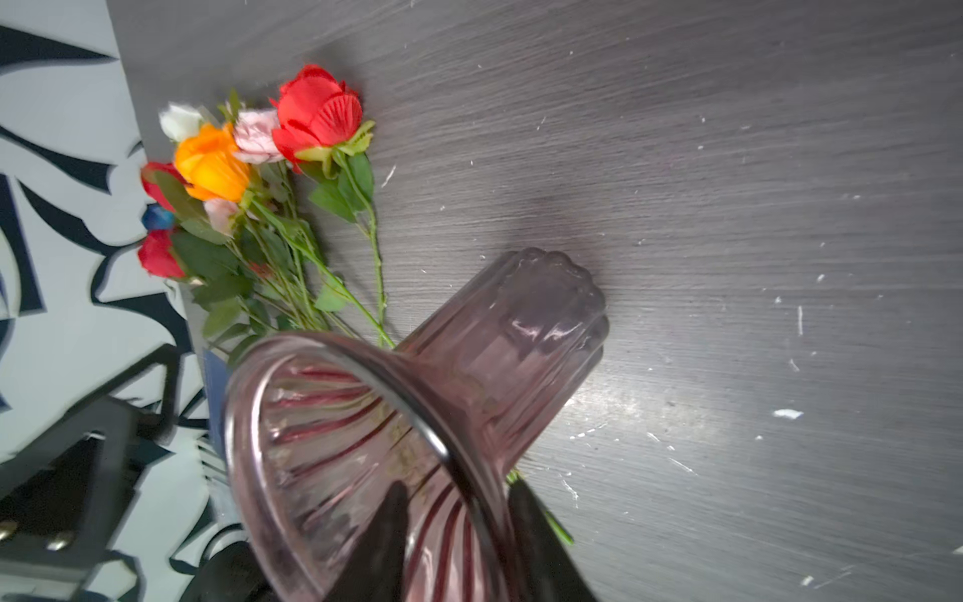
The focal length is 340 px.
Counting pixel columns from the left edge, does the orange bloom come before the middle column? Yes.
When packing items in order from the camera's right side to its left side, would the gripper be packed after the orange bloom? No.
Relative to the red rose at [319, 107], which way, right or left in the camera view, is the gripper's sideways misalignment? Right.
